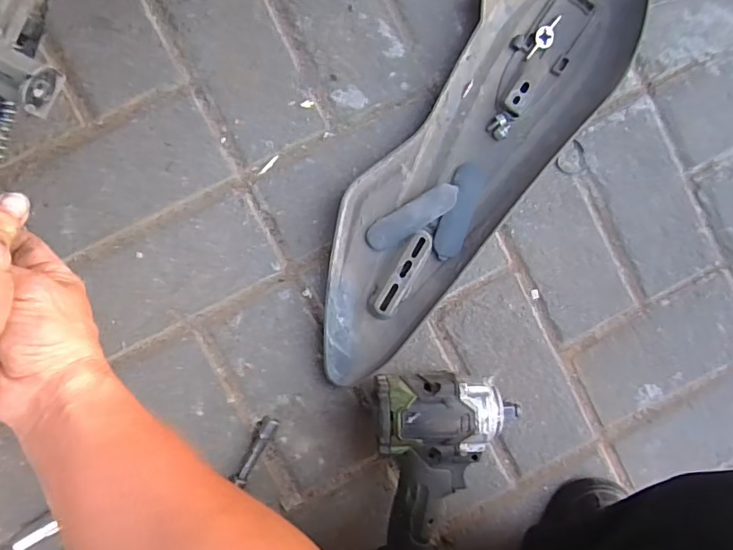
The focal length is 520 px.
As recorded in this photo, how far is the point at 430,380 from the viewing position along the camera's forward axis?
0.450m

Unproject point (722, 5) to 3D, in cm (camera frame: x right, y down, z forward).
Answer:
(35.5, -26.8, 51.8)

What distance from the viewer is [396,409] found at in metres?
0.436

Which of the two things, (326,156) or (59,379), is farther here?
(326,156)

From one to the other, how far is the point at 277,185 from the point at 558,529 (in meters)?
0.389

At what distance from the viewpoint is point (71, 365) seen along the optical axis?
30.6 centimetres

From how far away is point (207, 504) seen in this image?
0.866 ft

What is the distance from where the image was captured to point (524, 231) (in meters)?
0.512

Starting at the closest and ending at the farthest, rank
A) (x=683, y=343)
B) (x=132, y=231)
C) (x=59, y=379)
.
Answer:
(x=59, y=379), (x=132, y=231), (x=683, y=343)

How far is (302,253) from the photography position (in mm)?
492

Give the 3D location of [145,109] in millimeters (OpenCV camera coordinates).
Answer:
(-202, -151, 475)

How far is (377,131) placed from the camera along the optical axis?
0.493 m

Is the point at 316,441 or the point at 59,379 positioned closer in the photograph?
the point at 59,379

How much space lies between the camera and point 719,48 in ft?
1.715

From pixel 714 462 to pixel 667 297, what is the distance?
182 mm

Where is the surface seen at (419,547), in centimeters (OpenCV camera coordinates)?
(4.6, 23.9, 45.6)

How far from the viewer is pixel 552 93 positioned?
0.503 meters

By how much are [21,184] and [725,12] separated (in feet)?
2.276

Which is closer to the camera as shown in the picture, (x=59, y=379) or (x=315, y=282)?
(x=59, y=379)

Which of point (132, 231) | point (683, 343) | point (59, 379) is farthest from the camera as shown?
point (683, 343)

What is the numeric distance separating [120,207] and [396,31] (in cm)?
30.3

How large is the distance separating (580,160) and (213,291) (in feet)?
1.235

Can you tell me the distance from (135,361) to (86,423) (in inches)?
8.23
